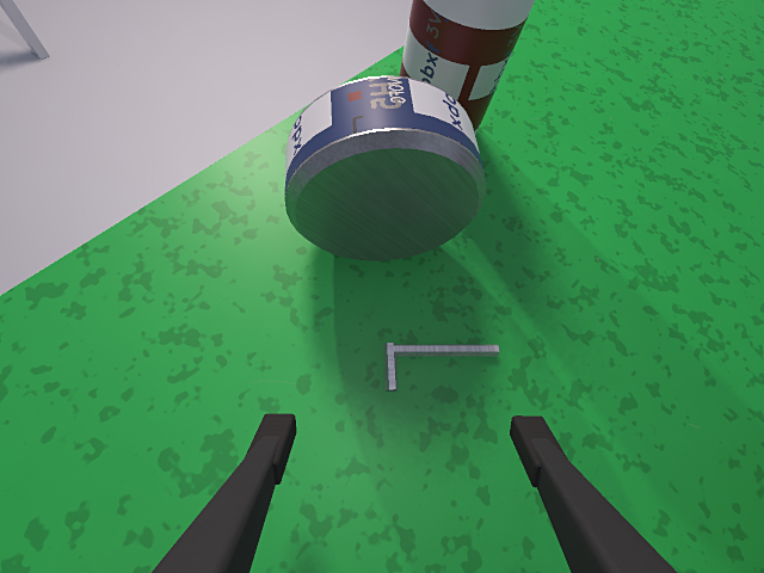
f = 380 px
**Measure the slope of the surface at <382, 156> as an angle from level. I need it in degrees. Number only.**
90

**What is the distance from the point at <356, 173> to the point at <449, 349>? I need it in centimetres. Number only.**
9.2

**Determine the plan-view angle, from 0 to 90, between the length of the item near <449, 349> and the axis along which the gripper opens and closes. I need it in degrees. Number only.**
3

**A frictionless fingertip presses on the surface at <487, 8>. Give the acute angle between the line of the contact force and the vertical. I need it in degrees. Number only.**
90

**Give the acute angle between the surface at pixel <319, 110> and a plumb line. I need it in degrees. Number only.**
50

